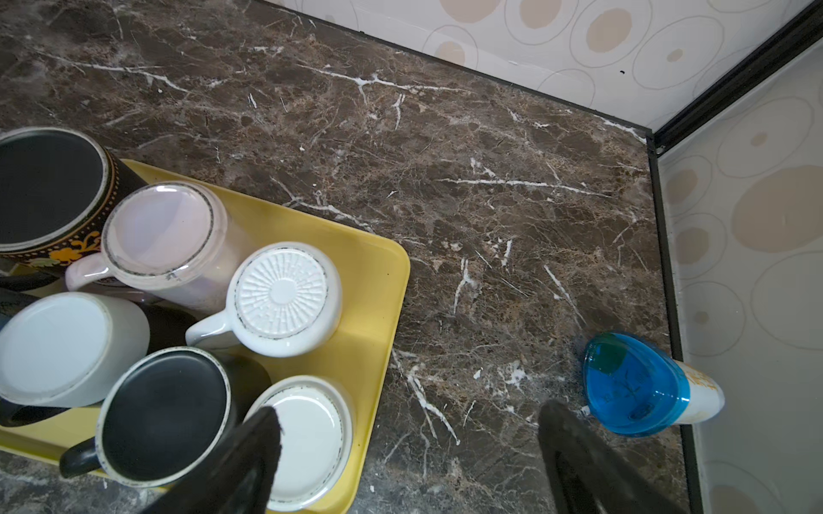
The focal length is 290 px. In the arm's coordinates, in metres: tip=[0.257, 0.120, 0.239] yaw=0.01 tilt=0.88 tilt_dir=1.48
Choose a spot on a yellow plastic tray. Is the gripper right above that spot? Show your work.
Yellow plastic tray: at (370, 259)
Going straight down, the gripper lands at: (381, 396)
Gap right in the image ~ -0.019 m
Gap up in the image ~ 0.140 m
Image right, in the arm's axes = (cos(yaw), sin(yaw)) = (cos(0.01), sin(0.01)) = (1.000, 0.010)
Image up, in the arm's axes = (-sin(yaw), cos(yaw)) = (-0.010, 1.000)
Move = gap right * image right + gap up * image up = -0.019 * (1.000, 0.010) + 0.140 * (-0.010, 1.000) = (-0.020, 0.140) m
Goal = tip + move = (0.257, 0.120) + (-0.020, 0.140) = (0.237, 0.260) m
Distance to move = sqrt((-0.020)**2 + 0.140**2) = 0.141 m
Lined up (within 0.02 m)? 0.141 >= 0.02, so no
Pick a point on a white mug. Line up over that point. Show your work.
White mug: at (284, 297)
Going straight down, the gripper lands at: (381, 396)
Gap right in the image ~ -0.085 m
Gap up in the image ~ 0.073 m
Image right, in the arm's axes = (cos(yaw), sin(yaw)) = (cos(0.01), sin(0.01)) = (1.000, 0.010)
Image up, in the arm's axes = (-sin(yaw), cos(yaw)) = (-0.010, 1.000)
Move = gap right * image right + gap up * image up = -0.085 * (1.000, 0.010) + 0.073 * (-0.010, 1.000) = (-0.086, 0.072) m
Goal = tip + move = (0.257, 0.120) + (-0.086, 0.072) = (0.171, 0.192) m
Distance to move = sqrt((-0.086)**2 + 0.072**2) = 0.112 m
Lined up to begin with (within 0.02 m)? 0.112 >= 0.02, so no
